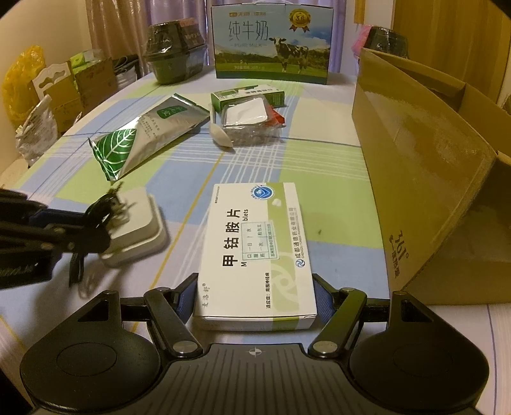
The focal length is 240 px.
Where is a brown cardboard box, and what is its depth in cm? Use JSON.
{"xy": [435, 141], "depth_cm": 10.3}
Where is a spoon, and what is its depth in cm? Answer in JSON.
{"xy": [220, 137], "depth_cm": 28.2}
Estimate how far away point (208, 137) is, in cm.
31.7
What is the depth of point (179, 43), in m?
0.435
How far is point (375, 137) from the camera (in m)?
0.227
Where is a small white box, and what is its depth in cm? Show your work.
Pixel: (254, 274)
Opposite edges: (202, 256), (308, 256)
Apparent span = 308 - 202 = 106 px
Real span ≈ 6.2 cm
Distance = focal length × real span / apparent span = 240 × 6.2 / 106 = 14.0 cm
